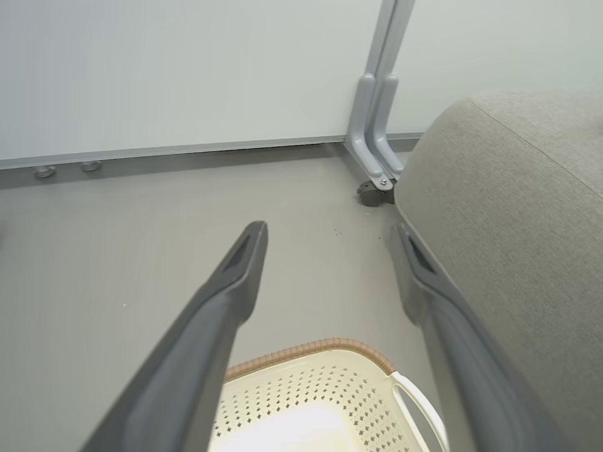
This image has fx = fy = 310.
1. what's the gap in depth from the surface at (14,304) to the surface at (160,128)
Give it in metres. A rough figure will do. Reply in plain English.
Relative to the camera, the surface at (160,128) is deeper than the surface at (14,304) by 0.14 m.
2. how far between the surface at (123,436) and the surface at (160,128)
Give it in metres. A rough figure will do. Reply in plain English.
The surface at (123,436) and the surface at (160,128) sit about 0.65 m from each other.
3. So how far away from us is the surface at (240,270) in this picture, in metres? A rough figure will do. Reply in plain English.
The estimated depth of the surface at (240,270) from the camera is 0.08 m.
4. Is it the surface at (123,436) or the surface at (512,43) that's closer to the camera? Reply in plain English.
Of the two, the surface at (123,436) and the surface at (512,43), the one nearest the camera is the surface at (123,436).
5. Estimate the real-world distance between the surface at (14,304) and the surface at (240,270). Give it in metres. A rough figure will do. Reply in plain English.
The actual distance between the surface at (14,304) and the surface at (240,270) is close to 0.58 m.
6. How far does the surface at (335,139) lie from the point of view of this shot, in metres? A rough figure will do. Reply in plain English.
The estimated depth of the surface at (335,139) from the camera is 0.77 m.
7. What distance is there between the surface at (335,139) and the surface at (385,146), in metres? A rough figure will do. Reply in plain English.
Measured in 3D, the distance from the surface at (335,139) to the surface at (385,146) is 0.13 m.
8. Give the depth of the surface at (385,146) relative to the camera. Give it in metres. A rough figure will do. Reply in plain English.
The estimated depth of the surface at (385,146) from the camera is 0.76 m.
